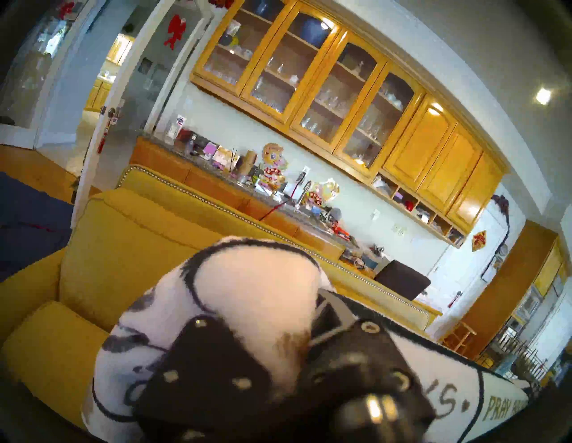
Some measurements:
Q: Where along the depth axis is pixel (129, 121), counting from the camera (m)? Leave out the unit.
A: 1.581
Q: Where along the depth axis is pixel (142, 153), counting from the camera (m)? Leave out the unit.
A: 1.342
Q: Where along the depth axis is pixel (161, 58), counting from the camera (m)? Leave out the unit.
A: 1.447
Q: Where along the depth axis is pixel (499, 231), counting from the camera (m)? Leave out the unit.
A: 2.485
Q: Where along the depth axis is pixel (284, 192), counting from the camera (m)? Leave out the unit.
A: 2.113
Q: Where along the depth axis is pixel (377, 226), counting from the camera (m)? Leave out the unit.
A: 2.321
